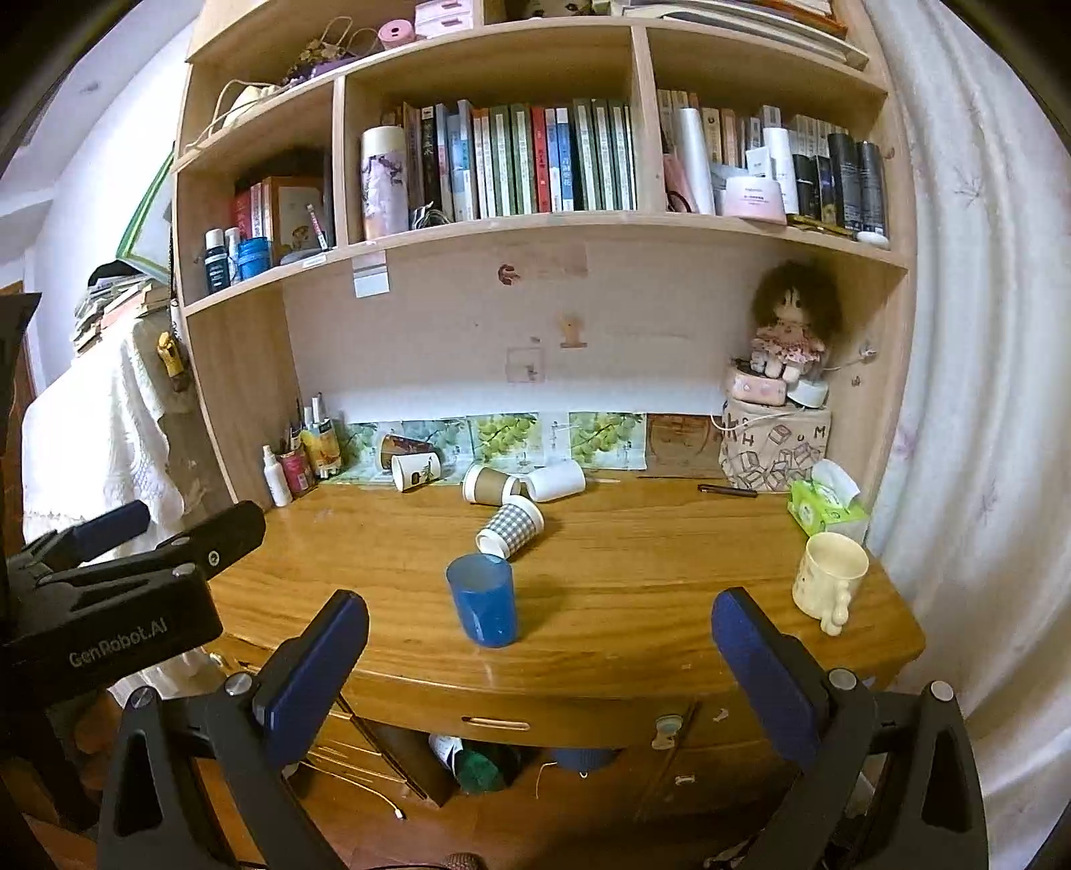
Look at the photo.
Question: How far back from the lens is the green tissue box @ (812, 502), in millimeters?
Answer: 545mm

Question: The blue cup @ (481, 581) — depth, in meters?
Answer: 0.408m

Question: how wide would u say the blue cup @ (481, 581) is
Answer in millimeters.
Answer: 64mm

